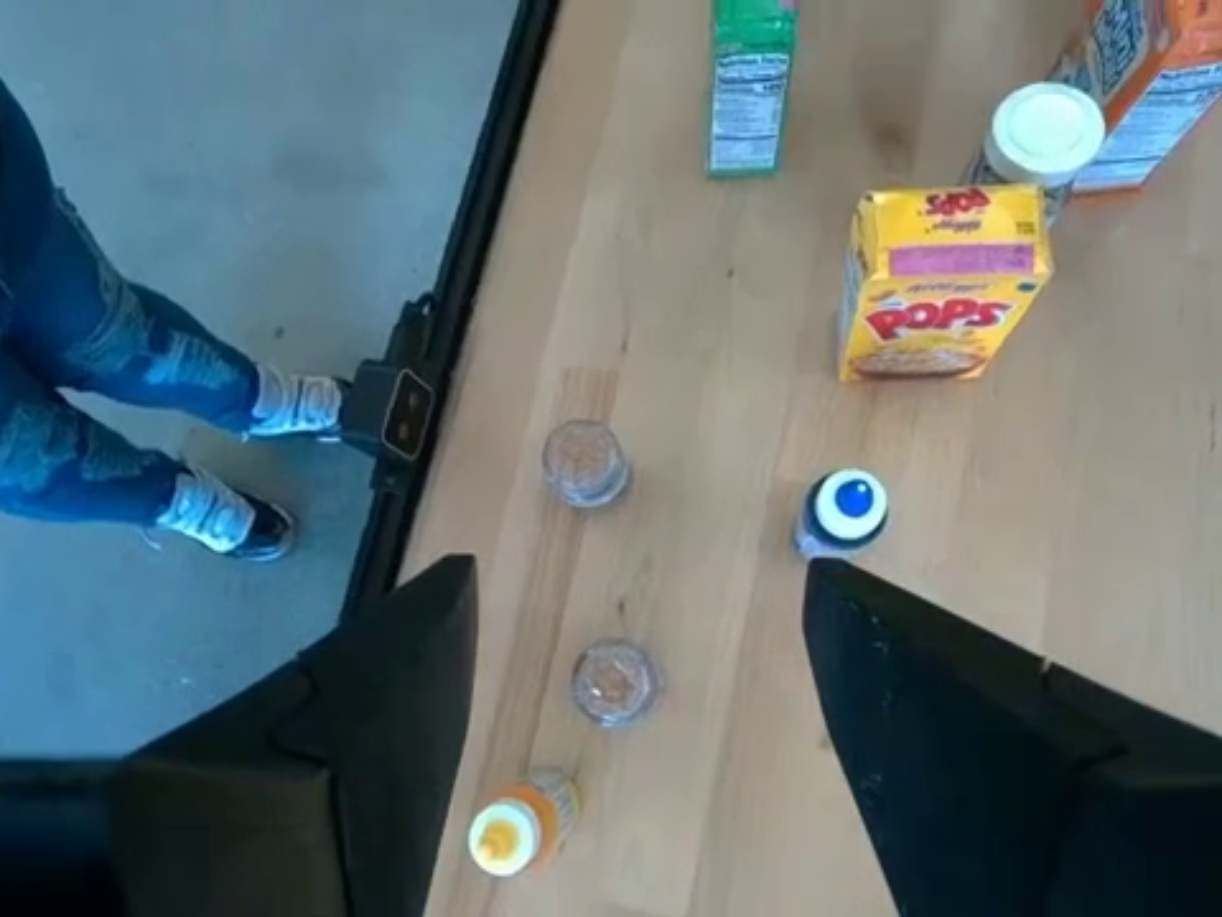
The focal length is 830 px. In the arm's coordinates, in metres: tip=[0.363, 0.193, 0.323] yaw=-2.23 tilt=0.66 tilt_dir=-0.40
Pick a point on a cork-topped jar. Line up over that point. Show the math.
Cork-topped jar: at (614, 681)
Where the gripper would land: (717, 662)
Error right in the picture ≈ -0.045 m
Error up in the picture ≈ -0.009 m
Picture right, in the arm's axes = (cos(yaw), sin(yaw)) = (cos(-2.23), sin(-2.23)) = (-0.612, -0.790)
Picture up, in the arm's axes = (-sin(yaw), cos(yaw)) = (0.790, -0.612)
Move = error right · picture right + error up · picture up = -0.045 · (-0.612, -0.790) + (-0.009) · (0.790, -0.612) = (0.020, 0.041) m
Goal = tip + move = (0.363, 0.193) + (0.020, 0.041) = (0.383, 0.234) m
Distance to move = √(0.020² + 0.041²) = 0.046 m
Lined up already (within 0.02 m)? 0.046 ≥ 0.02, so no
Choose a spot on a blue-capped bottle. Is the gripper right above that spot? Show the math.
Blue-capped bottle: at (846, 510)
Where the gripper would land: (717, 662)
Error right in the picture ≈ 0.057 m
Error up in the picture ≈ 0.058 m
Picture right, in the arm's axes = (cos(yaw), sin(yaw)) = (cos(-2.23), sin(-2.23)) = (-0.612, -0.790)
Picture up, in the arm's axes = (-sin(yaw), cos(yaw)) = (0.790, -0.612)
Move = error right · picture right + error up · picture up = 0.057 · (-0.612, -0.790) + 0.058 · (0.790, -0.612) = (0.011, -0.081) m
Goal = tip + move = (0.363, 0.193) + (0.011, -0.081) = (0.374, 0.112) m
Distance to move = √(0.011² + (-0.081)²) = 0.082 m
Lined up (within 0.02 m)? 0.082 ≥ 0.02, so no
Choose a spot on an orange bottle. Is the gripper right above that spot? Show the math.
Orange bottle: at (507, 836)
Where the gripper would land: (717, 662)
Error right in the picture ≈ -0.082 m
Error up in the picture ≈ -0.070 m
Picture right, in the arm's axes = (cos(yaw), sin(yaw)) = (cos(-2.23), sin(-2.23)) = (-0.612, -0.790)
Picture up, in the arm's axes = (-sin(yaw), cos(yaw)) = (0.790, -0.612)
Move = error right · picture right + error up · picture up = -0.082 · (-0.612, -0.790) + (-0.070) · (0.790, -0.612) = (-0.005, 0.108) m
Goal = tip + move = (0.363, 0.193) + (-0.005, 0.108) = (0.358, 0.301) m
Distance to move = √((-0.005)² + 0.108²) = 0.108 m
Lined up (within 0.02 m)? 0.108 ≥ 0.02, so no
